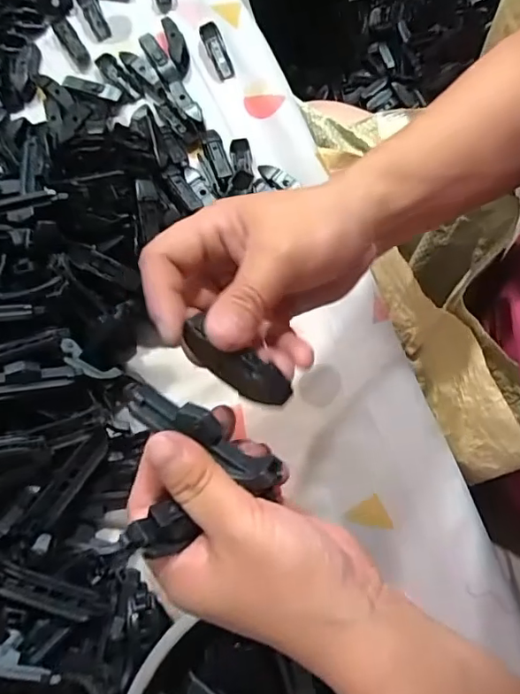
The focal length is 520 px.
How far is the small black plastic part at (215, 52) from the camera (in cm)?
46.2
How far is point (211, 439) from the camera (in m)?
0.222
